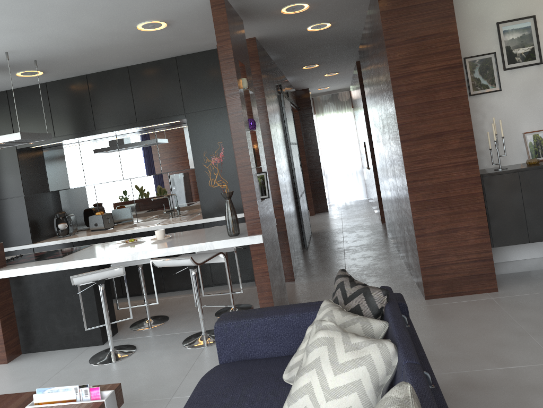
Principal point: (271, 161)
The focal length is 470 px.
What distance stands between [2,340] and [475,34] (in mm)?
4677

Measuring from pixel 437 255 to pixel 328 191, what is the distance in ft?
23.4

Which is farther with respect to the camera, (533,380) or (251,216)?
(251,216)

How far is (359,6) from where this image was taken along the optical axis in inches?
171

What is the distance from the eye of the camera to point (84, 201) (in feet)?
19.8

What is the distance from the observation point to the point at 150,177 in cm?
589

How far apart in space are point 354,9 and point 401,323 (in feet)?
10.9

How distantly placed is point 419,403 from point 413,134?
2.75 m

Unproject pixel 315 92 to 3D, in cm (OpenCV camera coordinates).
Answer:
(99, -156, 1051)

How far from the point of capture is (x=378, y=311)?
6.65 ft

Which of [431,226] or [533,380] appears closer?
[533,380]

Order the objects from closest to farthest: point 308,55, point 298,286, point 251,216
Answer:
1. point 251,216
2. point 298,286
3. point 308,55

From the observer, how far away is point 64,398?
2202mm

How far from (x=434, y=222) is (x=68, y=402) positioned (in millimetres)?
2755

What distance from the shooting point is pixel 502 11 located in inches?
156

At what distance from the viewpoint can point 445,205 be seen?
3666mm

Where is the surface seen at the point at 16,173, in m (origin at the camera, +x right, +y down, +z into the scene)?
(-2.94, 0.14, 5.40)

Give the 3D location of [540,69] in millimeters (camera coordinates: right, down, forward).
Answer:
(2260, -779, 3941)

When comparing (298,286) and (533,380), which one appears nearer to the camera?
(533,380)

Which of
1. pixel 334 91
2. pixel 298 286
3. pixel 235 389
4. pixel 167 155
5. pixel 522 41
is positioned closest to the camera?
pixel 235 389

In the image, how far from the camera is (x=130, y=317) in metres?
3.85

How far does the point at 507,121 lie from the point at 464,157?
70 centimetres

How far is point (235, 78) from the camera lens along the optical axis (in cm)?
346
